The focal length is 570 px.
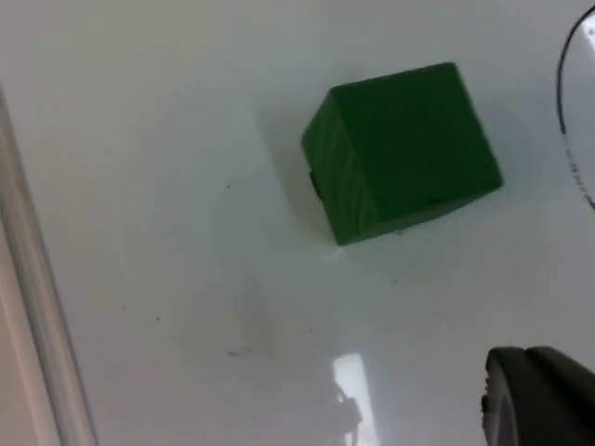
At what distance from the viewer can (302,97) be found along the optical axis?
0.844 ft

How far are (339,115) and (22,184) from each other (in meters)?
0.124

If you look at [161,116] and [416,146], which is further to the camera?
[161,116]

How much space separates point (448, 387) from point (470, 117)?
10.9cm

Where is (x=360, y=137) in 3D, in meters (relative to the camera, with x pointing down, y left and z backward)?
(-0.033, -0.020, -0.195)

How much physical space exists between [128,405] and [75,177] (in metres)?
0.090

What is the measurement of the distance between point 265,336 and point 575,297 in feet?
0.469

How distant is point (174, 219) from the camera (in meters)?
0.229

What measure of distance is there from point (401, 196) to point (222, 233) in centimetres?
7.8

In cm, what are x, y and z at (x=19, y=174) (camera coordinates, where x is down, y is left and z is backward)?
(-2.3, 10.8, -22.1)

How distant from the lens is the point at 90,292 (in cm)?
21.4

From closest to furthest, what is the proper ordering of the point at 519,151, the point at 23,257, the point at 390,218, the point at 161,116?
the point at 390,218 < the point at 23,257 < the point at 161,116 < the point at 519,151

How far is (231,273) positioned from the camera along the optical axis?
227 millimetres

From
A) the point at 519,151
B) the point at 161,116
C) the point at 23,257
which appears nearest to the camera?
the point at 23,257

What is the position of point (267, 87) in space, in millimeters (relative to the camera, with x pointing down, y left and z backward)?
(-65, 15, -255)

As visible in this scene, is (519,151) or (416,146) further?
(519,151)

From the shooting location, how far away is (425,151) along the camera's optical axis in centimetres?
19.7

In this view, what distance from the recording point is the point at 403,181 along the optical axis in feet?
0.633

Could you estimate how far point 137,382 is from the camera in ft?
0.685

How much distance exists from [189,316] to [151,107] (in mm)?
89

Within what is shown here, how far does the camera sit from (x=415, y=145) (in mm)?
197

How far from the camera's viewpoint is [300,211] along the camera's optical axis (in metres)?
0.242

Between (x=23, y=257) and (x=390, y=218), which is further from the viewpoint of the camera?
(x=23, y=257)
